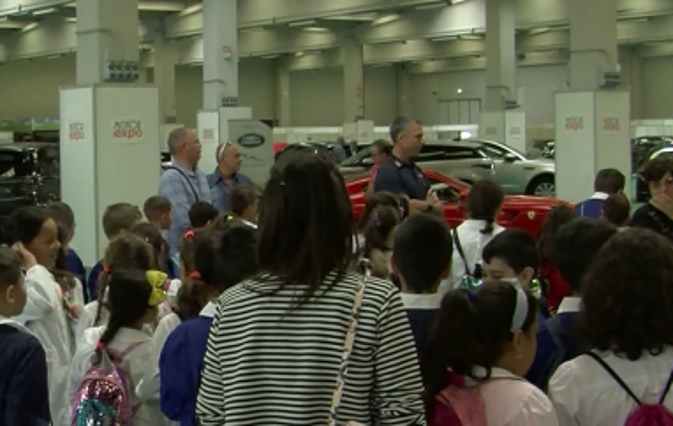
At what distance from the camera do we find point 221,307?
308 cm

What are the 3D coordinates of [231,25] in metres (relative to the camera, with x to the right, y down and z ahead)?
(-2.14, -3.85, 24.23)

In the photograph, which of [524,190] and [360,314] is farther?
[524,190]

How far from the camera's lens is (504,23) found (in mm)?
29137

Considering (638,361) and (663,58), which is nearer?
(638,361)

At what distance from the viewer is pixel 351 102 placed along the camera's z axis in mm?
37422

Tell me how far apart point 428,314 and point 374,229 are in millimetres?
2560

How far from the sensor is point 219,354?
3.05m

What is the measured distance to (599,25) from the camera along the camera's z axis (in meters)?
19.2

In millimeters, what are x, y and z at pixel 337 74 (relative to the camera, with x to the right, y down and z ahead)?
(43, -6065, 51681)

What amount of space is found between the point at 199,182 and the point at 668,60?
4033 cm

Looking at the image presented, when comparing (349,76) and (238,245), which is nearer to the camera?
(238,245)

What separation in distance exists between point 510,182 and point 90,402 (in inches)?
807

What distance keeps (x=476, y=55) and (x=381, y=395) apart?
42434 mm

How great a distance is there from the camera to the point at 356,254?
10.3ft

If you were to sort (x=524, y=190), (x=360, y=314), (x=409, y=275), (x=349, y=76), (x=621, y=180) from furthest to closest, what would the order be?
(x=349, y=76)
(x=524, y=190)
(x=621, y=180)
(x=409, y=275)
(x=360, y=314)

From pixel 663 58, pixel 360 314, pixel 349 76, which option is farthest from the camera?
pixel 663 58

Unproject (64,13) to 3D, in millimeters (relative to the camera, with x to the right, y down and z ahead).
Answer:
(-7814, -5748, 34163)

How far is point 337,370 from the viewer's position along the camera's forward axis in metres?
2.87

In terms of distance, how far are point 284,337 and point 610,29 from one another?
1738 centimetres

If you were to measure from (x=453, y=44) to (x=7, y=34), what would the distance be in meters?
16.0

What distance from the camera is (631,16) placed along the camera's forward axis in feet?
110

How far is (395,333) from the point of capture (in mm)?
2893
